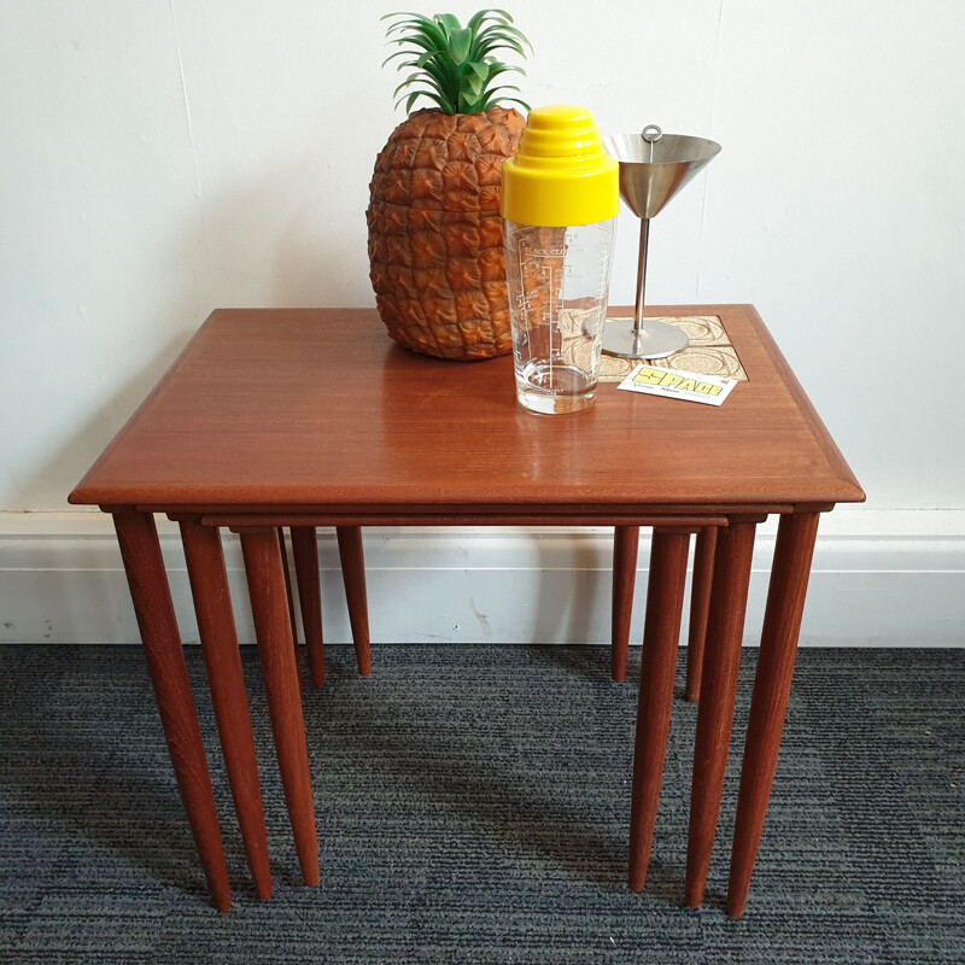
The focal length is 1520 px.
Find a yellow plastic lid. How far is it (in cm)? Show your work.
Location: (560, 171)
Edges: (553, 227), (569, 105)
Size in pixels = √((569 − 553)² + (227 − 105)²) = 123 px
Actual size ≈ 8.8 cm
Distance from the camera = focal length × actual size / size in pixels = 1520 × 8.8 / 123 = 108.7 cm
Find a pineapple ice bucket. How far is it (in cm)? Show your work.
Location: (444, 232)
Edges: (442, 357), (446, 116)
Size in pixels = √((446 − 442)² + (357 − 116)²) = 241 px
Actual size ≈ 18.8 cm
Distance from the camera = focal length × actual size / size in pixels = 1520 × 18.8 / 241 = 118.6 cm
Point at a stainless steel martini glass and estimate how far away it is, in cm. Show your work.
Location: (647, 199)
Edges: (637, 356), (659, 129)
Size in pixels = √((659 − 637)² + (356 − 129)²) = 228 px
Actual size ≈ 18.5 cm
Distance from the camera = focal length × actual size / size in pixels = 1520 × 18.5 / 228 = 123.3 cm
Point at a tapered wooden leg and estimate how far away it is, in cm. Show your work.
Location: (771, 694)
Edges: (735, 914), (800, 513)
Size in pixels = √((800 − 735)² + (914 − 513)²) = 406 px
Actual size ≈ 31.2 cm
Distance from the camera = focal length × actual size / size in pixels = 1520 × 31.2 / 406 = 116.8 cm
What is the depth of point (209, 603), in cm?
115.3
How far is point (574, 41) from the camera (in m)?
1.339
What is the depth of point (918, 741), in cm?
146.0
